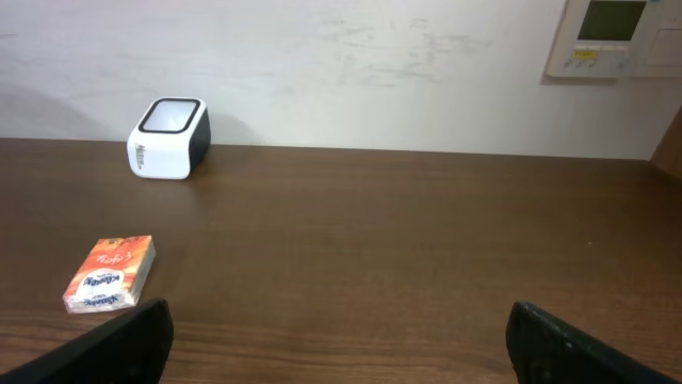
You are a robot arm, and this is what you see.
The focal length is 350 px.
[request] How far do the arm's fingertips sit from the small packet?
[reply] 10.9 inches.
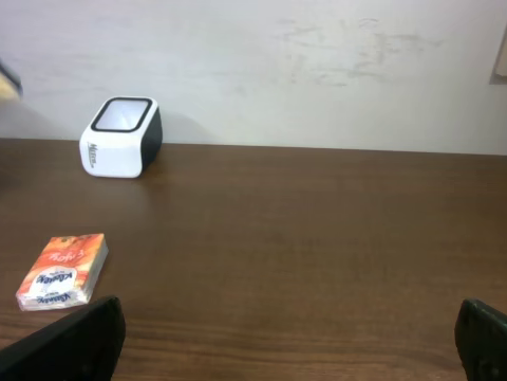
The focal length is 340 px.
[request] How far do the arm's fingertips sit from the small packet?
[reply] 10.8 inches.
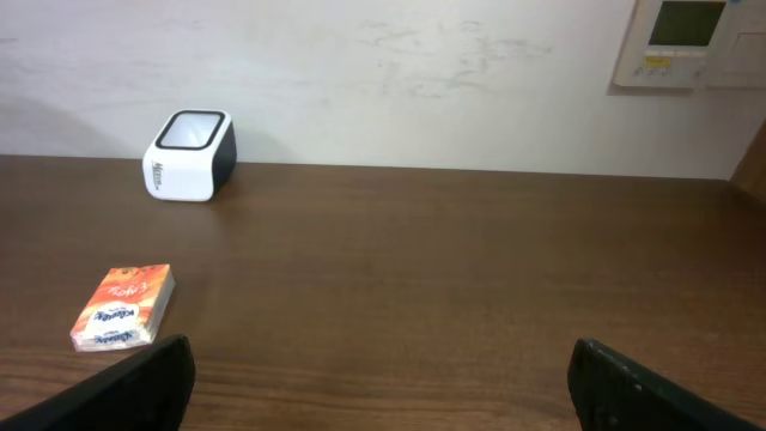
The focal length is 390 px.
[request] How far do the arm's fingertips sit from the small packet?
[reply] 10.9 inches.
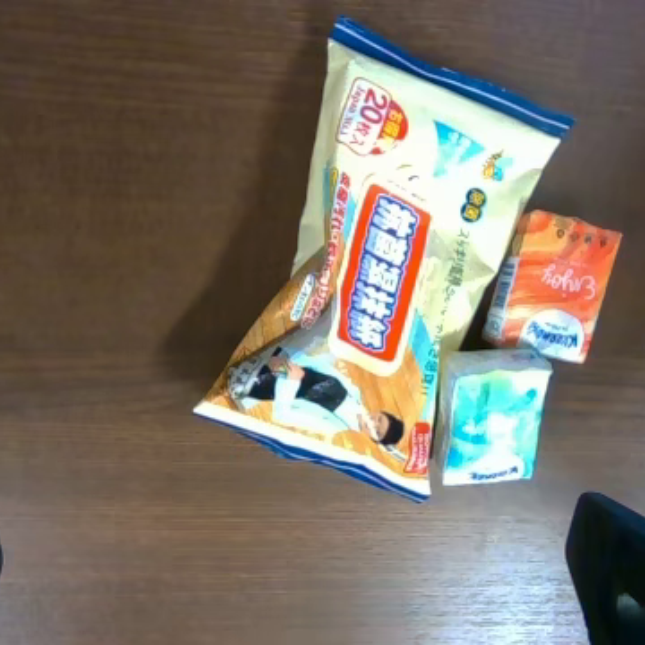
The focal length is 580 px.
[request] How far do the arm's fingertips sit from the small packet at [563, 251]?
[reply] 10.8 inches.
